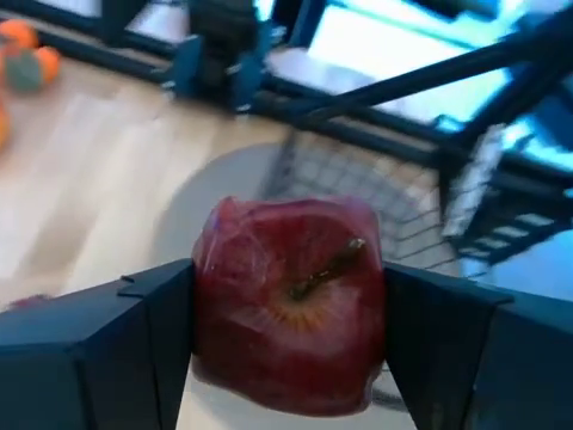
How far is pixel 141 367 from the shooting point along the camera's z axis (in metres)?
0.065

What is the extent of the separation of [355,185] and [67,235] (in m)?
0.374

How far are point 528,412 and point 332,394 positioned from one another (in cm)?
4.3

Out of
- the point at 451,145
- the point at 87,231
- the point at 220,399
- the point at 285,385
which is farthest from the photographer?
the point at 451,145

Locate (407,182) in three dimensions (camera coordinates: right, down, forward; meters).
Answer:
(0.178, -0.049, 0.592)

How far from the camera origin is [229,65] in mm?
510

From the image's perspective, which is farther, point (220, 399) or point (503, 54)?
point (503, 54)

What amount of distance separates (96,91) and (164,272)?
523mm

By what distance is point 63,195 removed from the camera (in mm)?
422

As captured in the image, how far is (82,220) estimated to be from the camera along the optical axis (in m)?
0.413

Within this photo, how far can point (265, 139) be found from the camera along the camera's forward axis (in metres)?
0.558

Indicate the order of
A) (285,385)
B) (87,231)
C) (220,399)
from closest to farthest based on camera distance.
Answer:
(285,385)
(220,399)
(87,231)

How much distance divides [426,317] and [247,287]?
43 millimetres

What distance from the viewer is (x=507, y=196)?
624 millimetres

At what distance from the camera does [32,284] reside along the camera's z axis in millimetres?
362

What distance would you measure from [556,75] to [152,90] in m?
0.503

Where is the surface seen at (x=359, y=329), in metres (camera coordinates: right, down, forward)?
(0.018, 0.029, 0.100)

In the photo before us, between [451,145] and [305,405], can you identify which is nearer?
[305,405]

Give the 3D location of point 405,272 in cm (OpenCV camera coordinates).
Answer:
(3.0, 1.5, 10.1)

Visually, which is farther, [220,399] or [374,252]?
[220,399]

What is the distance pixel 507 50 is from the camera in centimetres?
44.7

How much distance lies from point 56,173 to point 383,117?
46.4 cm

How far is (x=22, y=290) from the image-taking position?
35.6 centimetres
